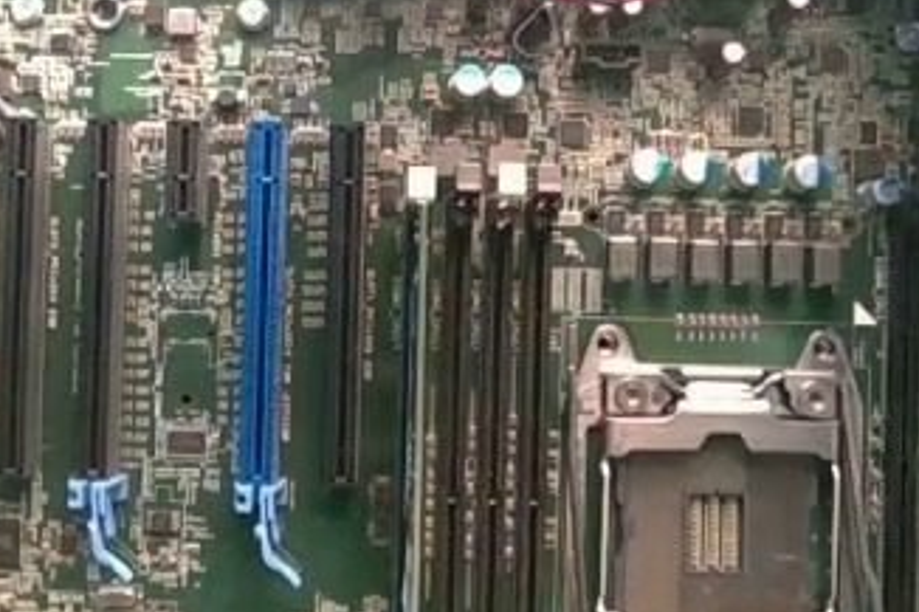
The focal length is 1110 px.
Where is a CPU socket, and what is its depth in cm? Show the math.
Position in the image: (720, 537)
Opposite edges: (568, 530), (844, 530)
Span in the image = 844 - 568 = 276 px
Real span ≈ 7.2 cm
Depth = focal length × real span / span in the image = 1110 × 7.2 / 276 = 29.0 cm
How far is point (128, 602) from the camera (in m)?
0.281
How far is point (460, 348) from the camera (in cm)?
28.4
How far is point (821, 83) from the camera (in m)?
0.289
